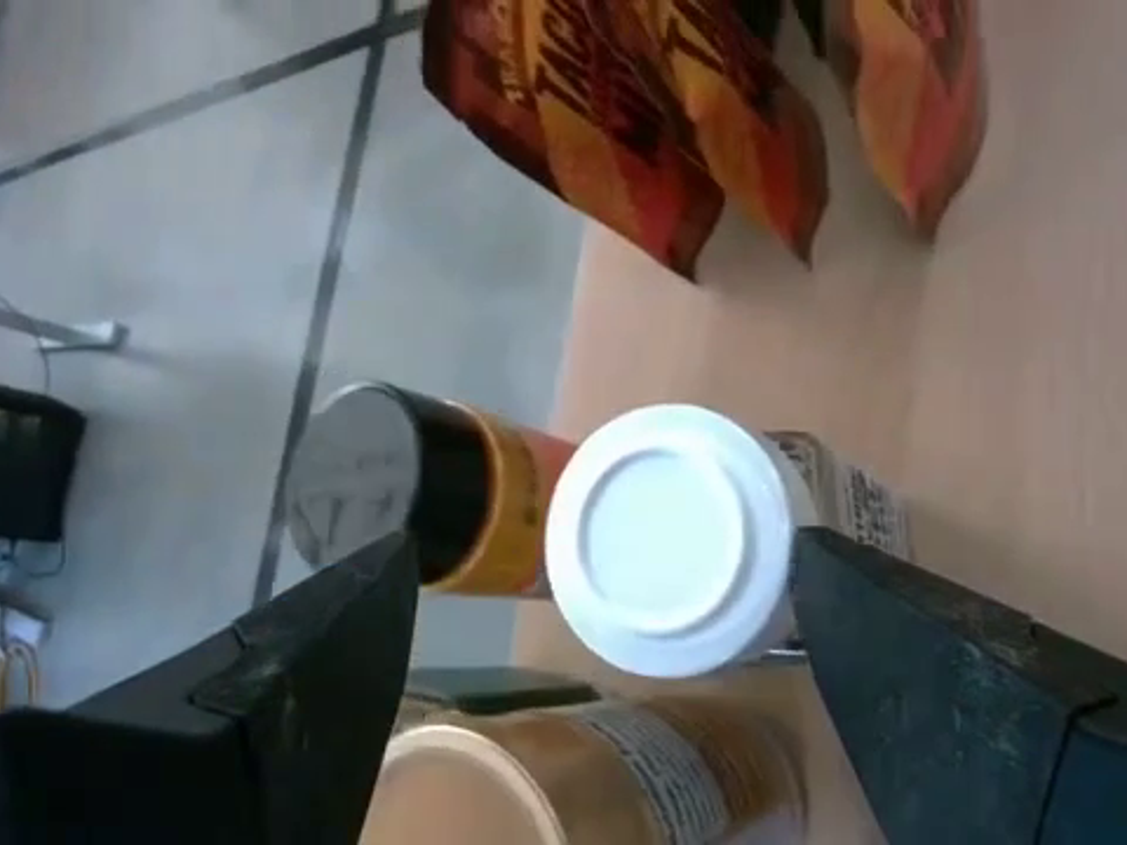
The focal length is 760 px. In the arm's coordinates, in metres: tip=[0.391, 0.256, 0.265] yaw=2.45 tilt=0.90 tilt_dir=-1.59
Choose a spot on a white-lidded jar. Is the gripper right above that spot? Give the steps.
White-lidded jar: pixel (665, 541)
Going straight down, the gripper lands at: (656, 570)
Gap right in the image ≈ 0.002 m
Gap up in the image ≈ 0.004 m
Image right, in the arm's axes = (cos(yaw), sin(yaw)) = (cos(2.45), sin(2.45)) = (-0.770, 0.638)
Image up, in the arm's axes = (-sin(yaw), cos(yaw)) = (-0.638, -0.770)
Move = gap right × image right + gap up × image up = 0.002 × (-0.770, 0.638) + 0.004 × (-0.638, -0.770) = (-0.004, -0.002) m
New position = tip + move = (0.391, 0.256) + (-0.004, -0.002) = (0.387, 0.254) m
Distance to move = √((-0.004)² + (-0.002)²) = 0.004 m
Lined up (within 0.02 m)? 0.004 < 0.02, so yes
